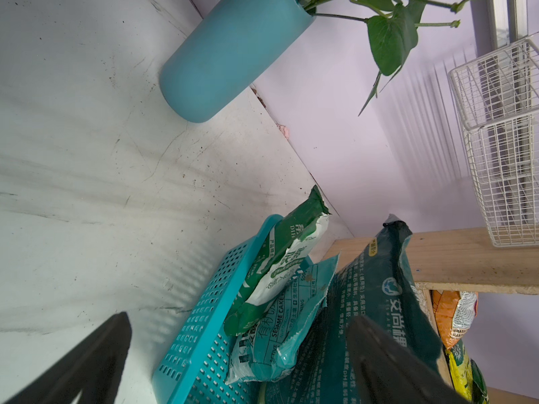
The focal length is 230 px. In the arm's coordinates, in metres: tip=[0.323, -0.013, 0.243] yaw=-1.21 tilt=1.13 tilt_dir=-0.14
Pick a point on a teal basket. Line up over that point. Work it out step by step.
Teal basket: at (190, 375)
Where the gripper would land: (92, 321)
Offset right in the image ≈ 0.054 m
Offset up in the image ≈ -0.038 m
Image right, in the arm's axes = (cos(yaw), sin(yaw)) = (cos(-1.21), sin(-1.21)) = (0.353, -0.936)
Image up, in the arm's axes = (-sin(yaw), cos(yaw)) = (0.936, 0.353)
Move = offset right × image right + offset up × image up = 0.054 × (0.353, -0.936) + (-0.038) × (0.936, 0.353) = (-0.017, -0.064) m
Target = tip + move = (0.323, -0.013) + (-0.017, -0.064) = (0.306, -0.077) m
Length of the move = √((-0.017)² + (-0.064)²) = 0.066 m
Lined up before moving (within 0.02 m)? 0.066 ≥ 0.02, so no
